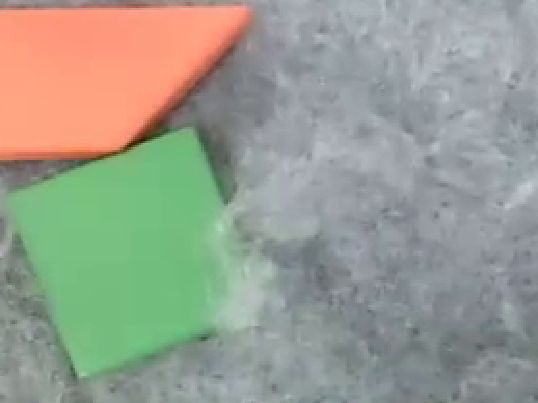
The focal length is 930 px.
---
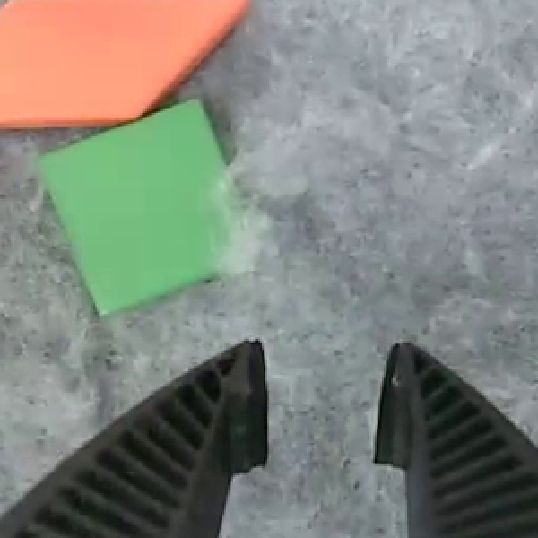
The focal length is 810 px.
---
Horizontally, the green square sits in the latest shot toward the left.
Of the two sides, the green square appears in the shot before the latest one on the left.
